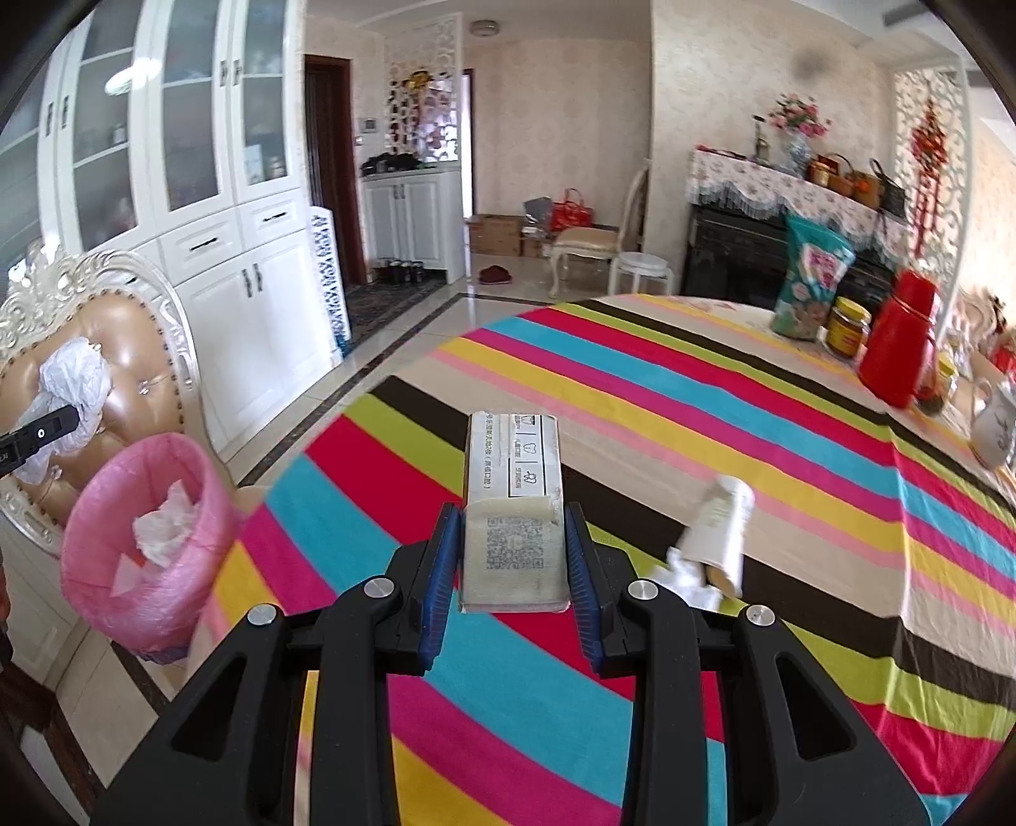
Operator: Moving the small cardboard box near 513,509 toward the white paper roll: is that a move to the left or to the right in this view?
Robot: Right.
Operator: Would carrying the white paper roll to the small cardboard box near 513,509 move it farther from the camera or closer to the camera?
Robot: Closer.
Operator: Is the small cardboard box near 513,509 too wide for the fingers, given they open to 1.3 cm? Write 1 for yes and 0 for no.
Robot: 1
